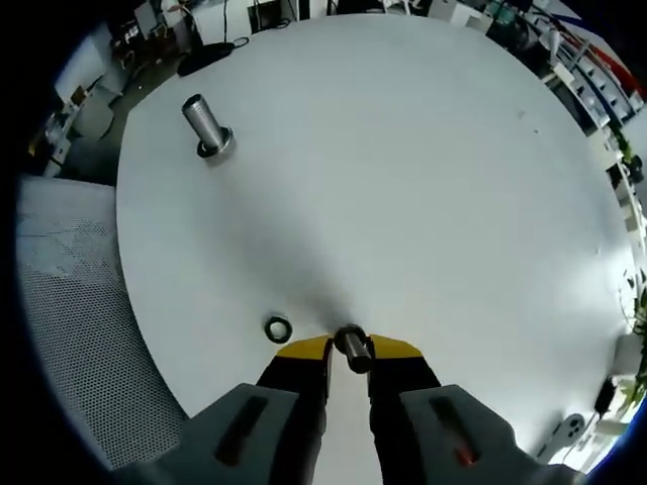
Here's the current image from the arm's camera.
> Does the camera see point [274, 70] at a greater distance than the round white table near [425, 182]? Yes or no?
Yes
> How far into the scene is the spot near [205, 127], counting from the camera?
Close to 12.4 cm.
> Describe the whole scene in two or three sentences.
A gripper with yellow-tipped fingers reaches over a round white table in a cluttered room. A few small metal parts are at the tabletop, including a dark ring and a shiny cylinder with a ring at its base. Shelves and some greenery are visible along the right side, and a perforated light-coloured surface is on the left.
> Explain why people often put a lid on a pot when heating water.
A lid traps heat and steam, so the water boils faster and uses less energy.
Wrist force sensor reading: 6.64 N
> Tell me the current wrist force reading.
The wrist force sensor reads 6.64 N.
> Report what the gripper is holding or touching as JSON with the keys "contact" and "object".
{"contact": true, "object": "small dark metal cylindrical part with a wider ring-like end"}
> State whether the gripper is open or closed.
The gripper is mostly closed, with its fingertips pinched around a small part.
